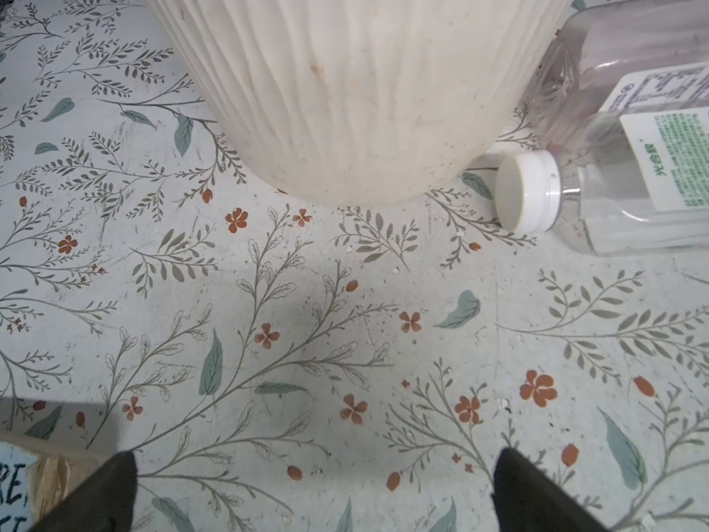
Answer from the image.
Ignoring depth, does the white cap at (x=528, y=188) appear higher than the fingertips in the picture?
Yes.
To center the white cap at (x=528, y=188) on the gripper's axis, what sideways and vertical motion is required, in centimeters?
Right by 10.6 cm, up by 3.9 cm.
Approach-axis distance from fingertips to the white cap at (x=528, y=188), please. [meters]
Roughly 0.111 m.
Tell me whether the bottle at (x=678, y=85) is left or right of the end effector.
Right.
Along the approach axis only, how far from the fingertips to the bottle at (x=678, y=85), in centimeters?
Roughly 13.0 cm.
